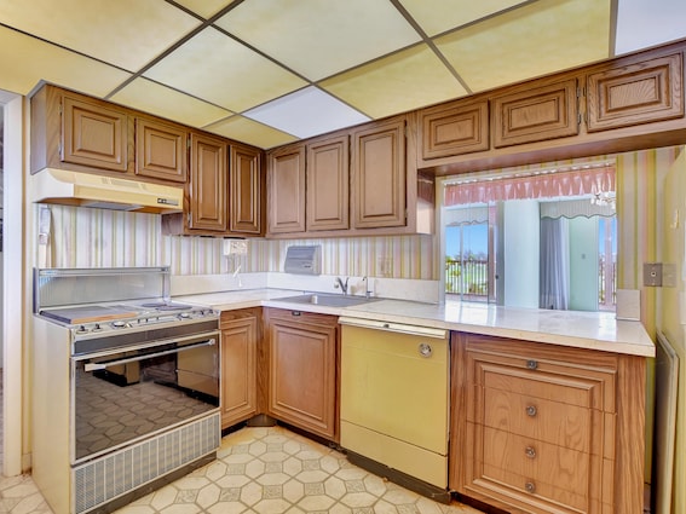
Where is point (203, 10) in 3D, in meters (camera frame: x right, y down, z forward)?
(-0.55, -0.97, 1.39)

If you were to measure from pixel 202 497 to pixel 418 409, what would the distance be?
4.16 ft

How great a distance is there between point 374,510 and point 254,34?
2373 mm

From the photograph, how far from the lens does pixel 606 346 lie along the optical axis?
1.52m

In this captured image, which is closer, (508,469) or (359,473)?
(508,469)

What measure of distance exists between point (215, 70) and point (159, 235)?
1.43 m

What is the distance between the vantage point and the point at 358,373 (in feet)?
7.32

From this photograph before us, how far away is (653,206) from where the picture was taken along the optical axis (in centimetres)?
197

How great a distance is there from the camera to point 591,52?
1.67 m

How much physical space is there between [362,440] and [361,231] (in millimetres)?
1385

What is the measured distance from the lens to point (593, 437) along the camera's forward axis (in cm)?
158

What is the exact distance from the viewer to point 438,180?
8.64ft

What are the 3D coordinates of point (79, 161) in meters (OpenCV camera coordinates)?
(-1.57, -0.57, 2.06)

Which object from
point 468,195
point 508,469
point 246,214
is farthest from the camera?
point 246,214

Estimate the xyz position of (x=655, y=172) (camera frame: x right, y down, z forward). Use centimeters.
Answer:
(164, -45, 197)

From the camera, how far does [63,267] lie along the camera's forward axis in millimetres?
2233

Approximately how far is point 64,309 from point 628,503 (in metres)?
3.07

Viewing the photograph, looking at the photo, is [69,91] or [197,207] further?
[197,207]

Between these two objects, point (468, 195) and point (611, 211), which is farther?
point (468, 195)

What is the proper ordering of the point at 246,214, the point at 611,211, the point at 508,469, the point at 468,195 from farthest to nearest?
the point at 246,214, the point at 468,195, the point at 611,211, the point at 508,469

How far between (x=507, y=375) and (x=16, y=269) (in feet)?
9.28

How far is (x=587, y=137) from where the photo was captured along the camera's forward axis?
5.96 feet

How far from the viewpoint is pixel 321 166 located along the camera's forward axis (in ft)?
9.38
